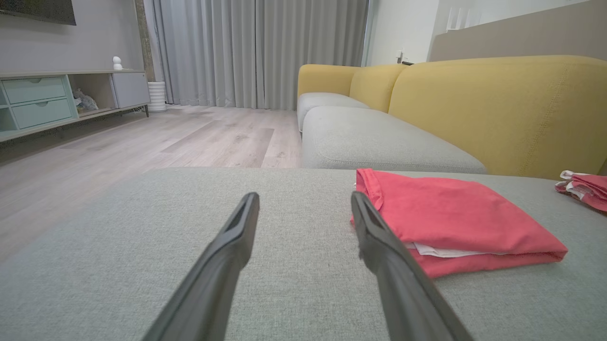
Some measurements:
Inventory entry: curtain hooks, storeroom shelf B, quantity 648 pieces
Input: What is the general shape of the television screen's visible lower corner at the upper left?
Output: The visible corner of the screen is angular, as on a rectangle.
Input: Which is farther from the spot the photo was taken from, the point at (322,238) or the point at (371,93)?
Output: the point at (371,93)
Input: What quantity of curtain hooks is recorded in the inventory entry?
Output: The recorded quantity of curtain hooks is 648 pieces.
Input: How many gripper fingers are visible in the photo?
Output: There are two gripper fingers visible.
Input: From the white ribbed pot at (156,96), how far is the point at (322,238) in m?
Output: around 3.29 meters
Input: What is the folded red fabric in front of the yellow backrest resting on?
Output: The folded red fabric is resting on a grey upholstered surface.
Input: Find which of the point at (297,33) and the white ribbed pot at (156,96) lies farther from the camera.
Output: the point at (297,33)
